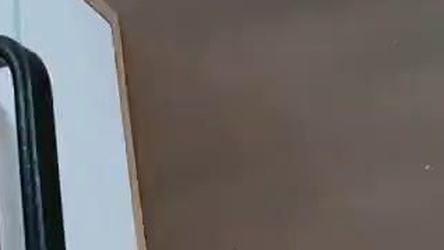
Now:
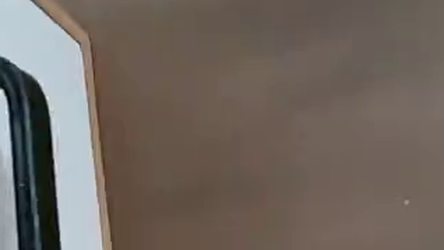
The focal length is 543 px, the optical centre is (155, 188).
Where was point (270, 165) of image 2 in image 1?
[293, 137]
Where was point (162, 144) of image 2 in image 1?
[189, 119]
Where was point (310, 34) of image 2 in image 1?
[332, 9]
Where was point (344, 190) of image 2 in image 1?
[365, 159]
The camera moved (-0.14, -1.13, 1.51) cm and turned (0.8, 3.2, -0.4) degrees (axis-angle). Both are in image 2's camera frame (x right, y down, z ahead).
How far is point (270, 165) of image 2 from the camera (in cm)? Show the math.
Same point in image 1: (293, 137)
Lens distortion: small
Without the rotation = (293, 137) rotated by (-0.8, -3.2, 0.4) degrees = (261, 146)
Shift in y = 146 - 165 = -19 px
Pixels from centre = 146 - 188 = -42 px
Depth = (focal length * move down - pixels from centre * move ahead) / shift = (543 * (-1.13) - (-42) * 1.51) / (-19) = (-613.59 - (-63.42)) / (-19) = -550.17 / (-19) = 29.0 cm
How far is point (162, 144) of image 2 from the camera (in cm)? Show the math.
Same point in image 1: (189, 119)
Lens distortion: small
Without the rotation = (189, 119) rotated by (-0.8, -3.2, 0.4) degrees = (159, 127)
Shift in y = 127 - 144 = -17 px
Pixels from centre = 127 - 188 = -61 px
Depth = (focal length * move down - pixels from centre * move ahead) / shift = (543 * (-1.13) - (-61) * 1.51) / (-17) = (-613.59 - (-92.11)) / (-17) = -521.48 / (-17) = 30.7 cm
